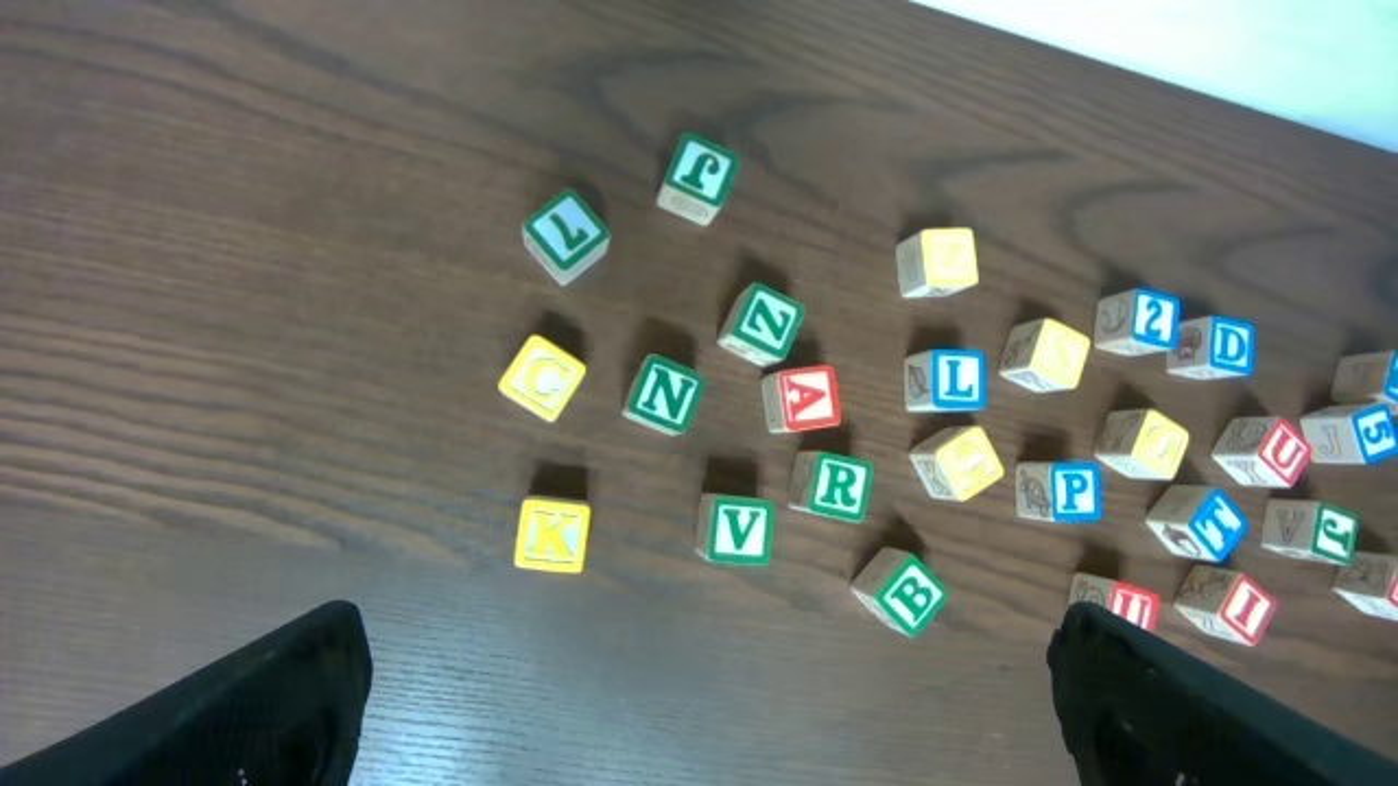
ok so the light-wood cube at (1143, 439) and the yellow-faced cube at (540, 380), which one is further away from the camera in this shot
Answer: The light-wood cube
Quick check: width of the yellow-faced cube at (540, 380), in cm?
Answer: 2.9 centimeters
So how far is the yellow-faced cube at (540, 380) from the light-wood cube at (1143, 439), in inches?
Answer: 12.6 inches
